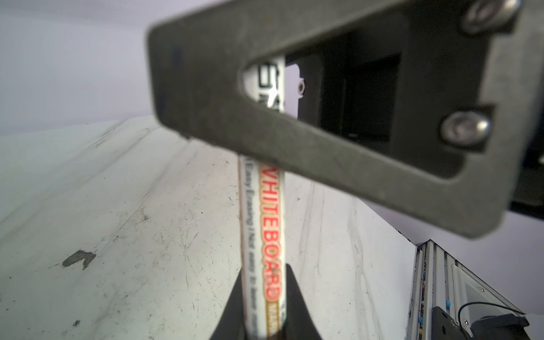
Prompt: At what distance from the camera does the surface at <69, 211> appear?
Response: ~11.4 in

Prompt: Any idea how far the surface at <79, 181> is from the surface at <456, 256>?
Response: ~35.7 in

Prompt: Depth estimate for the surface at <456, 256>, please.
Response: ~21.3 in

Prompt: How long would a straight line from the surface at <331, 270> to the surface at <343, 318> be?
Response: ~2.9 in

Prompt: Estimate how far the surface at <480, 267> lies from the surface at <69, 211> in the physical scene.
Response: ~36.5 in

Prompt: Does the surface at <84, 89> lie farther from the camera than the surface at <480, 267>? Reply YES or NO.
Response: NO

